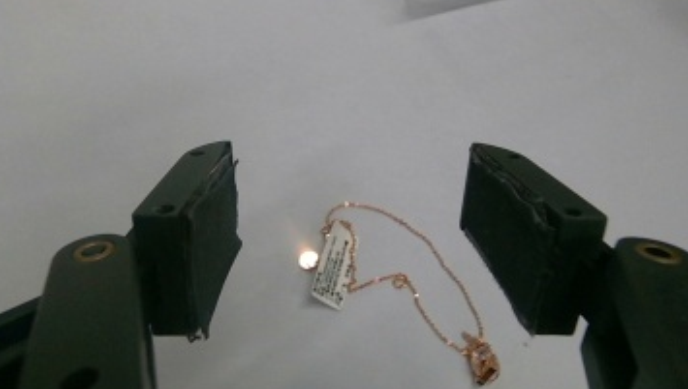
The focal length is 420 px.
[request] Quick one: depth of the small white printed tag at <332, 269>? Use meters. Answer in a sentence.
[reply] The small white printed tag at <332, 269> has a depth from the camera of 0.153m.
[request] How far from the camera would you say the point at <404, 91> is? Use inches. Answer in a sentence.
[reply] In this image, the depth of the point at <404, 91> is roughly 8.5in.
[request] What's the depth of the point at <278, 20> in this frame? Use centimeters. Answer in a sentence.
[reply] Relative to the camera, the point at <278, 20> sits at a depth of 21.0cm.
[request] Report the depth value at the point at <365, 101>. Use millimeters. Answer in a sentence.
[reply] Relative to the camera, the point at <365, 101> sits at a depth of 203mm.
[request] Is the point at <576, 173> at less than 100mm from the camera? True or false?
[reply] False
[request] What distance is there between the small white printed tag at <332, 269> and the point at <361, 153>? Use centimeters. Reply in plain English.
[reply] Straight-line distance, the small white printed tag at <332, 269> to the point at <361, 153>: 5.8cm.
